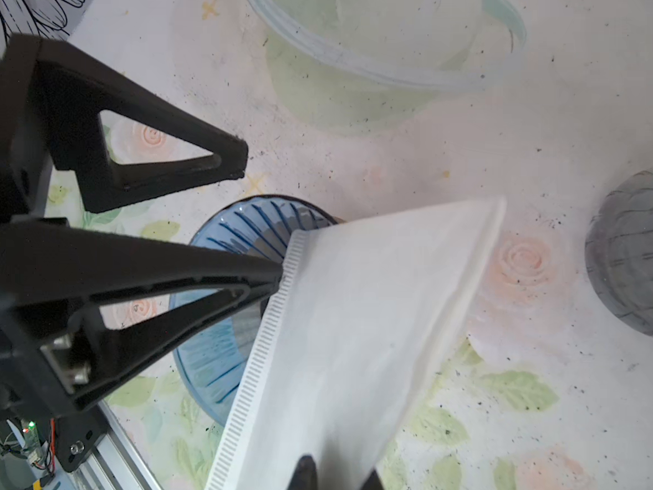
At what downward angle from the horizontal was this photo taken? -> 71°
